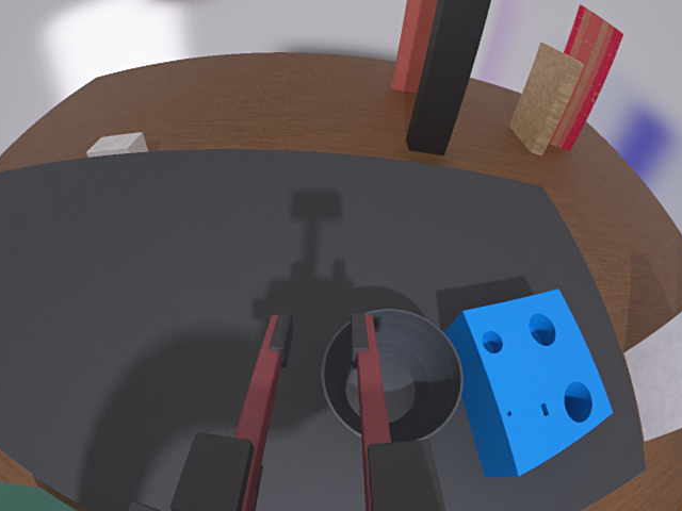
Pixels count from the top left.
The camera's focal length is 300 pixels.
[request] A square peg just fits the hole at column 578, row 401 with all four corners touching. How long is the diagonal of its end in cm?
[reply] 4.0
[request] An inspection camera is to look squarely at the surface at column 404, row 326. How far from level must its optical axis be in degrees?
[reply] 16
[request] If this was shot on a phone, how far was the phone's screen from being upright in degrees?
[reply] 51
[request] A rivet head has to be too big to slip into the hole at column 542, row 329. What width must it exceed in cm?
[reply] 3.4
